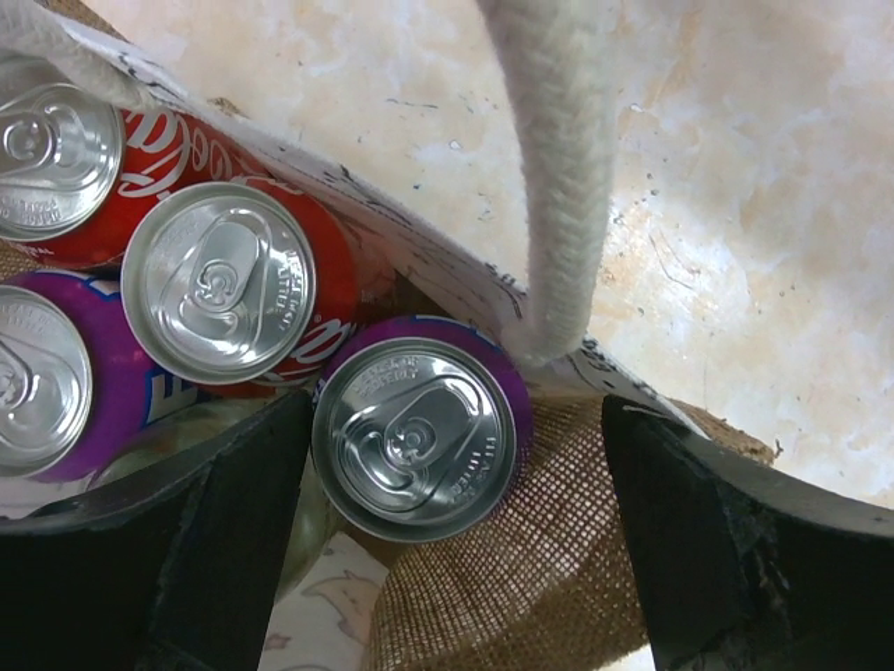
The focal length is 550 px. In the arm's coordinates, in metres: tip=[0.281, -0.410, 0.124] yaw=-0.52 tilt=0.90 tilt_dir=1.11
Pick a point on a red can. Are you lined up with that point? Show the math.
Red can: at (88, 167)
Where the gripper would land, going straight down: (457, 406)
Error right in the picture: about -0.099 m
Error up in the picture: about 0.066 m
Picture right, in the arm's axes = (cos(yaw), sin(yaw)) = (cos(-0.52), sin(-0.52)) = (0.868, -0.497)
Picture up, in the arm's axes = (-sin(yaw), cos(yaw)) = (0.497, 0.868)
Move = error right * picture right + error up * picture up = -0.099 * (0.868, -0.497) + 0.066 * (0.497, 0.868) = (-0.053, 0.106) m
Goal = tip + move = (0.281, -0.410) + (-0.053, 0.106) = (0.228, -0.304) m
Distance to move = sqrt((-0.053)^2 + 0.106^2) = 0.119 m
Lined up (within 0.02 m)? 0.119 >= 0.02, so no
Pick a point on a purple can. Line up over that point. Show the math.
Purple can: at (81, 387)
Where the gripper would land, going straight down: (457, 406)
Error right in the picture: about -0.102 m
Error up in the picture: about 0.006 m
Picture right, in the arm's axes = (cos(yaw), sin(yaw)) = (cos(-0.52), sin(-0.52)) = (0.868, -0.497)
Picture up, in the arm's axes = (-sin(yaw), cos(yaw)) = (0.497, 0.868)
Move = error right * picture right + error up * picture up = -0.102 * (0.868, -0.497) + 0.006 * (0.497, 0.868) = (-0.086, 0.056) m
Goal = tip + move = (0.281, -0.410) + (-0.086, 0.056) = (0.195, -0.354) m
Distance to move = sqrt((-0.086)^2 + 0.056^2) = 0.103 m
Lined up already (within 0.02 m)? 0.103 >= 0.02, so no
